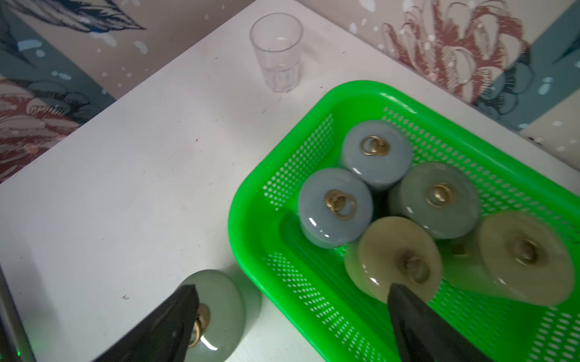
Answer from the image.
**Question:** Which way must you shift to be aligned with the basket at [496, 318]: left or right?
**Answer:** right

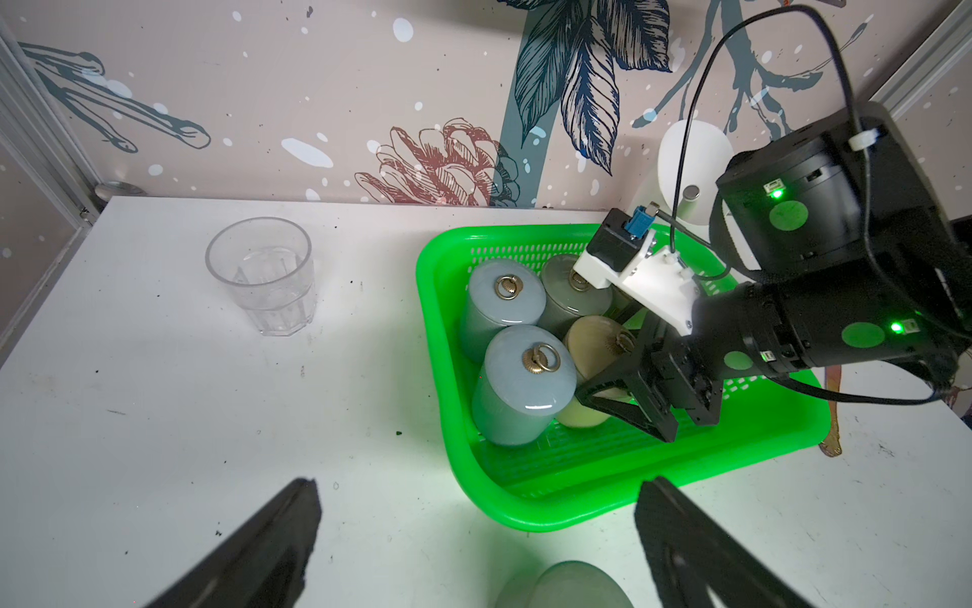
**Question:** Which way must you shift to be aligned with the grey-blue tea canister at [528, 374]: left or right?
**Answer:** right

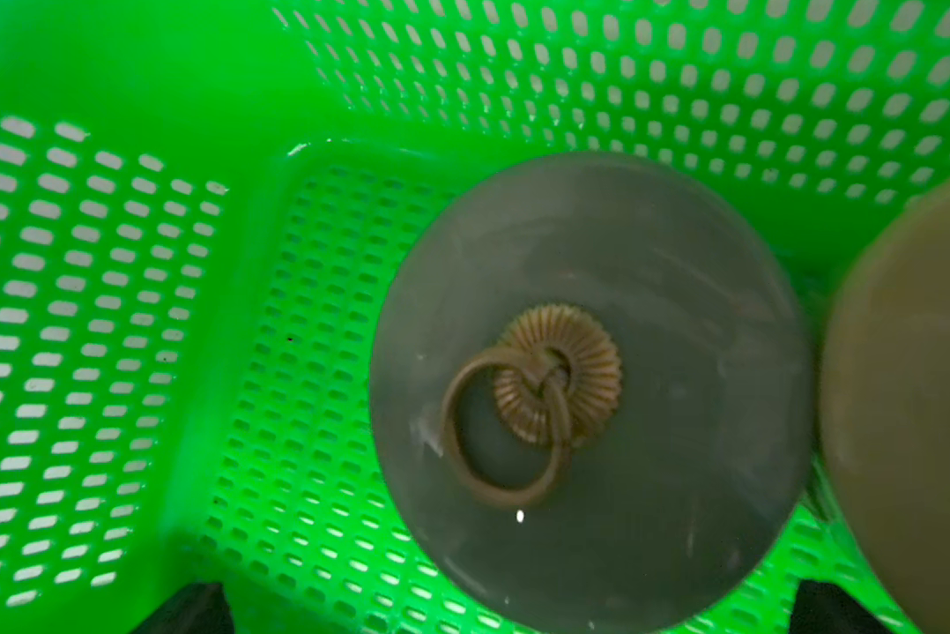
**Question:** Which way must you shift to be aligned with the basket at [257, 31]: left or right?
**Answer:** left

